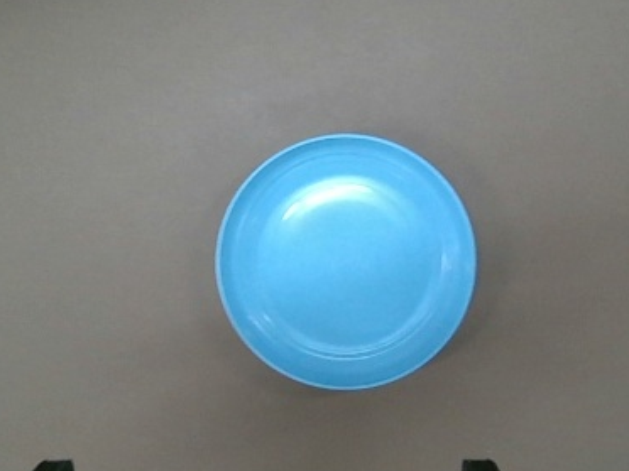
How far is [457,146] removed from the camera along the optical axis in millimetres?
517

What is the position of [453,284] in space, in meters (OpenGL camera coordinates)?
(0.108, -0.038, -0.510)

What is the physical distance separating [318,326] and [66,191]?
0.23 meters

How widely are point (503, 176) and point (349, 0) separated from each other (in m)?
0.18

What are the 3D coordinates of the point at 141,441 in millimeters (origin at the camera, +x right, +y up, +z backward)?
(-145, -172, -546)

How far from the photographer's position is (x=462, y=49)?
1.674 ft

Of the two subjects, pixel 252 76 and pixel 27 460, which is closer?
pixel 252 76

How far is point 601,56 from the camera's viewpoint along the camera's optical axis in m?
0.51

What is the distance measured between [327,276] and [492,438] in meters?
0.19

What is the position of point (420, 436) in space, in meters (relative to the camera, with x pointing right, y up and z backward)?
(0.087, -0.165, -0.539)

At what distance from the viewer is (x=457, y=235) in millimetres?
504

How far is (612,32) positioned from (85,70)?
416 millimetres

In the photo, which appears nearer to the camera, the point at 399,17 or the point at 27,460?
the point at 399,17

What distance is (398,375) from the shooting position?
20.16 inches

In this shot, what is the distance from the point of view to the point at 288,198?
51.7 cm

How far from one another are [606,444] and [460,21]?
0.36 meters

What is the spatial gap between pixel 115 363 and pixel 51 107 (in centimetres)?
21.6

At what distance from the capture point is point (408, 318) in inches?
20.60

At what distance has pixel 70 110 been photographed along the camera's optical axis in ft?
1.72

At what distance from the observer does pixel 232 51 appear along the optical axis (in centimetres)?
51.5
